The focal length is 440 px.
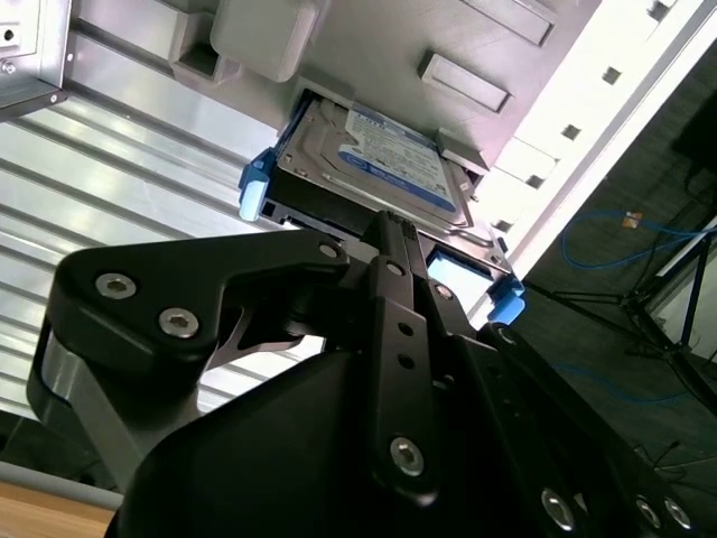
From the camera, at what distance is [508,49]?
0.27 m

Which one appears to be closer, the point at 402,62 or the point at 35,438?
the point at 402,62

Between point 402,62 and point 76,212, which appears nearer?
point 402,62

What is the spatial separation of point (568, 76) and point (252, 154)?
215mm

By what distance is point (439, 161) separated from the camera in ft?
0.84

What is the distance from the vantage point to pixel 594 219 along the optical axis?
119.7 centimetres

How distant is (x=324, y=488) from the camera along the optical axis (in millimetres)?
62

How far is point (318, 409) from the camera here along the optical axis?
0.07 metres

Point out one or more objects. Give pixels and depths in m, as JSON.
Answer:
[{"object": "disk", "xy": [381, 169], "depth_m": 0.198}]

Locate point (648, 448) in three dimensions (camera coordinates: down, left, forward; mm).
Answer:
(726, -1155, 1743)

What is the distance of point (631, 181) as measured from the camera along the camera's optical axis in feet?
3.74

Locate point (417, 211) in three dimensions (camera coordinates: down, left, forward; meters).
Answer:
(-0.022, -0.024, 0.179)

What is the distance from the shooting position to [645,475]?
0.09 metres

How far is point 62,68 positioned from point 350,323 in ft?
0.95

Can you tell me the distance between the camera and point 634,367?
59.28 inches

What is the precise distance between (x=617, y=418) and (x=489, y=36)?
71.01 inches

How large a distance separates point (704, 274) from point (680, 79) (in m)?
1.09

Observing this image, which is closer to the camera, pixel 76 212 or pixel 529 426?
pixel 529 426
